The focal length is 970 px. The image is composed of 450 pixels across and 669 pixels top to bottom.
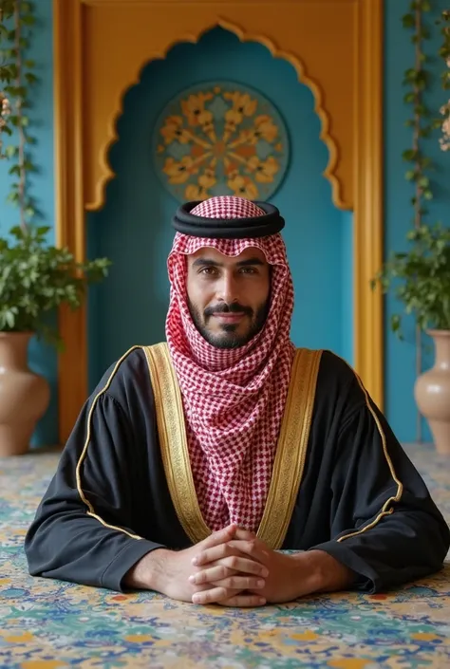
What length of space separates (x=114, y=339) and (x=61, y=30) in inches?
67.3

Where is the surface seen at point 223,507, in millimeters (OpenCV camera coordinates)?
(-3, 366, 2047)

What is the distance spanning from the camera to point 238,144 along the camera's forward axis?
545 cm

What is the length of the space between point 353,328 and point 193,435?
3.23m

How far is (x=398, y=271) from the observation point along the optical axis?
4.87 m

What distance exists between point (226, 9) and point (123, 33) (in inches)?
22.1

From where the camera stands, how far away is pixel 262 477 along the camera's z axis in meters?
2.04

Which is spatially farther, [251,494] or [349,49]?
[349,49]

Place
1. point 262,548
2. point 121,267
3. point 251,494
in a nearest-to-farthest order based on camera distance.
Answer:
point 262,548
point 251,494
point 121,267

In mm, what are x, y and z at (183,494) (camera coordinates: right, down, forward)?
(-86, 335, 2020)

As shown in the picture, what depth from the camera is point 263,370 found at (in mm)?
2047

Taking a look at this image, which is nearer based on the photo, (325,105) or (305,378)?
(305,378)

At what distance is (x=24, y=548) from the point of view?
218 centimetres

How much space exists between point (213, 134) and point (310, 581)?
4.05 m

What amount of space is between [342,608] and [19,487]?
7.94 feet

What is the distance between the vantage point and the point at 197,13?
201 inches

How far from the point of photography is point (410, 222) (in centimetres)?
511

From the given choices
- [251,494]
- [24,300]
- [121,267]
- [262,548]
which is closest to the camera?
[262,548]

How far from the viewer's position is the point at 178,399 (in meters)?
2.07

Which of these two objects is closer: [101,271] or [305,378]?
[305,378]

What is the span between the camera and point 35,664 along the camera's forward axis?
1.45 metres

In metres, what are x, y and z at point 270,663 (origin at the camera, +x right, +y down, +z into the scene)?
(0.07, 0.49, 1.44)

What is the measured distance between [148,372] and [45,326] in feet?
9.39
